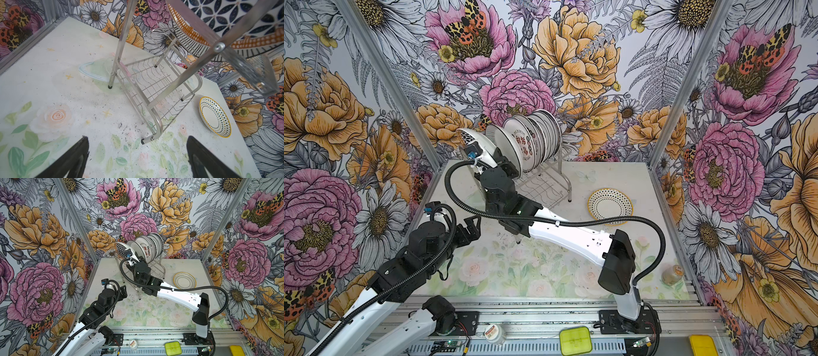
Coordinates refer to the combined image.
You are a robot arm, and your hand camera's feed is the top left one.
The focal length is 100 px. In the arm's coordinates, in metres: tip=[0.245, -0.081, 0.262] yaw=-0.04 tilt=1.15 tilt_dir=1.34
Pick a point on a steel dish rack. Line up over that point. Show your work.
Steel dish rack: pixel (153, 86)
Where the gripper would land: (102, 158)
Error right in the picture ~ 0.193 m
Error up in the picture ~ 0.286 m
Picture right, in the arm's axes = (cos(yaw), sin(yaw)) = (cos(-0.04), sin(-0.04)) = (0.999, -0.040)
Picture up, in the arm's axes = (-sin(yaw), cos(yaw)) = (0.040, 0.999)
Move = error right * picture right + error up * picture up = 0.193 * (0.999, -0.040) + 0.286 * (0.040, 0.999) = (0.204, 0.278) m
New position = tip + move = (0.245, -0.081) + (0.204, 0.278) = (0.449, 0.197) m
Distance to move = sqrt(0.204**2 + 0.278**2) = 0.345 m
Lined up before the move (within 0.02 m)? 0.345 >= 0.02, so no
